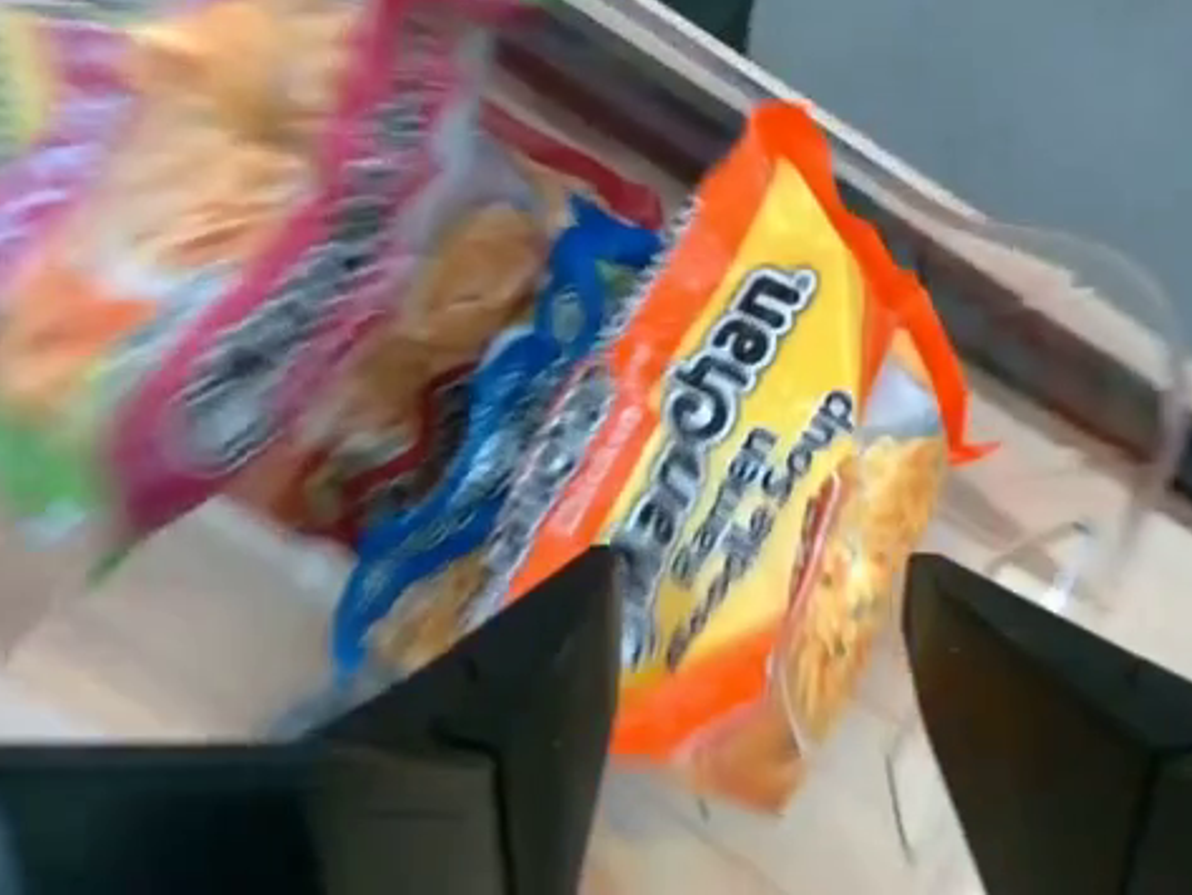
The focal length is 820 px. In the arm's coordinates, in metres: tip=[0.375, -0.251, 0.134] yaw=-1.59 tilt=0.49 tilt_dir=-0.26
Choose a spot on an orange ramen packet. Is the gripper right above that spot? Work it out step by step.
Orange ramen packet: at (749, 442)
Spot straight below the gripper: (670, 557)
Error right in the picture ≈ 0.005 m
Error up in the picture ≈ 0.023 m
Picture right, in the arm's axes = (cos(yaw), sin(yaw)) = (cos(-1.59), sin(-1.59)) = (-0.019, -1.000)
Picture up, in the arm's axes = (-sin(yaw), cos(yaw)) = (1.000, -0.019)
Move = error right × picture right + error up × picture up = 0.005 × (-0.019, -1.000) + 0.023 × (1.000, -0.019) = (0.023, -0.005) m
Target = tip + move = (0.375, -0.251) + (0.023, -0.005) = (0.398, -0.256) m
Distance to move = √(0.023² + (-0.005)²) = 0.024 m
Lined up (within 0.02 m)? 0.024 ≥ 0.02, so no
